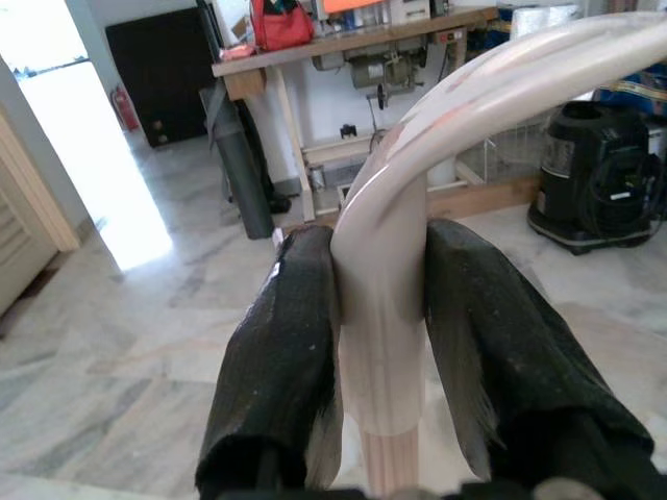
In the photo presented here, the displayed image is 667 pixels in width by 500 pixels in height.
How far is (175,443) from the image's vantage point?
974 mm

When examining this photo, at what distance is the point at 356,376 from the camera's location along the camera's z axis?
0.101m

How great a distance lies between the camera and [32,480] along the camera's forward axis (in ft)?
3.155

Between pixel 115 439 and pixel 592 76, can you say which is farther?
pixel 115 439

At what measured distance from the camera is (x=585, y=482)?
64 millimetres

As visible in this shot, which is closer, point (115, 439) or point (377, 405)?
point (377, 405)

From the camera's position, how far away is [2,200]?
171.0 cm

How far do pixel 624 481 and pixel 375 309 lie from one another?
48 millimetres

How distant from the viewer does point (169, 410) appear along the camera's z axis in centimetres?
105.2

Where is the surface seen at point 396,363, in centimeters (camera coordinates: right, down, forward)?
(1.5, 2.8, 10.0)

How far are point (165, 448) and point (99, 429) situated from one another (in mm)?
207

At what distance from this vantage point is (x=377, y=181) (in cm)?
6.9

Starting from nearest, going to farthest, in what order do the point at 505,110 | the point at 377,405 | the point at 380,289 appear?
1. the point at 505,110
2. the point at 380,289
3. the point at 377,405

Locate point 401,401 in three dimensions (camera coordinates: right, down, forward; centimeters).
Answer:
(1.7, 4.1, 11.0)

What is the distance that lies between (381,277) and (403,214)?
0.015 metres

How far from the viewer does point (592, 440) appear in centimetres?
6.7

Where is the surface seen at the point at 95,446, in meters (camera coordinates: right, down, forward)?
(-0.573, 0.483, 1.004)

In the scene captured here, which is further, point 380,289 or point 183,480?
point 183,480

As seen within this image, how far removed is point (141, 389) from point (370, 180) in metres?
1.252

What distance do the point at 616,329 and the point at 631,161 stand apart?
45.1 centimetres

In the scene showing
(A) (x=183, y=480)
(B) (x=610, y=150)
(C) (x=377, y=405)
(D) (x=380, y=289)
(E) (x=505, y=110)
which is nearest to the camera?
(E) (x=505, y=110)

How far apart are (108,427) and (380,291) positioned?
47.27 inches

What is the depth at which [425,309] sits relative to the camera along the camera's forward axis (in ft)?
0.308
